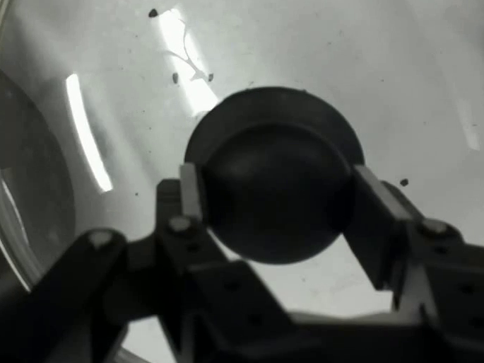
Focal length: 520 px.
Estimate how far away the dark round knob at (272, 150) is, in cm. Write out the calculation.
Actual size ≈ 5.8 cm
Opposite edges: (251, 90), (309, 256)
Size in pixels = √((309 − 251)² + (256 − 90)²) = 176 px
Depth = focal length × actual size ÷ size in pixels = 520 × 5.8 ÷ 176 = 17.1 cm
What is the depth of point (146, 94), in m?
0.35
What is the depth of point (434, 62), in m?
0.31
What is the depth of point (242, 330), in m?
0.09
